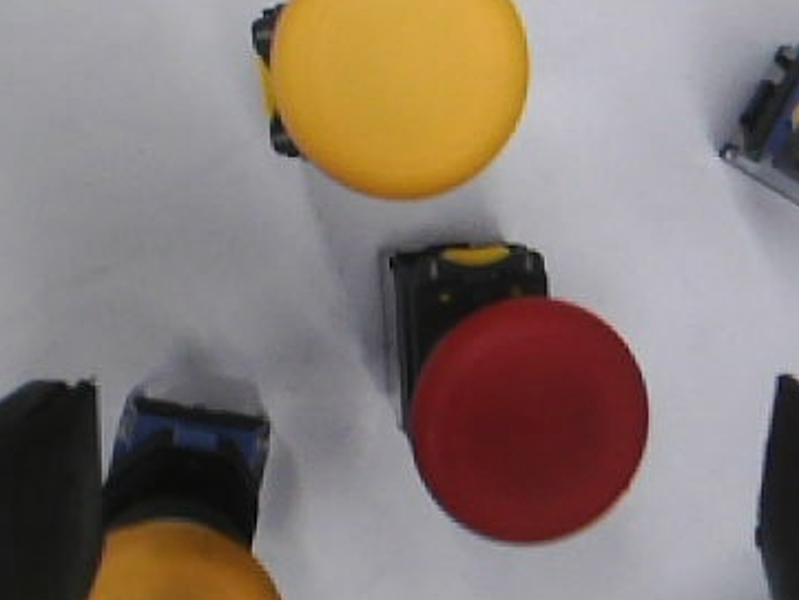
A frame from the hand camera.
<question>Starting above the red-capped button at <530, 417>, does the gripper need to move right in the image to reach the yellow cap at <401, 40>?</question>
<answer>no</answer>
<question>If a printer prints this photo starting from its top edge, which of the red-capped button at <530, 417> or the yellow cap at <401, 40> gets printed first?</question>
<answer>the yellow cap</answer>
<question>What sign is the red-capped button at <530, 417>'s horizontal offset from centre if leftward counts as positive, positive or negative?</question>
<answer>negative</answer>
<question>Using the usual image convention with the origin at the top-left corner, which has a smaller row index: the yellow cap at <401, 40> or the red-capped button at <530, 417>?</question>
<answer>the yellow cap</answer>
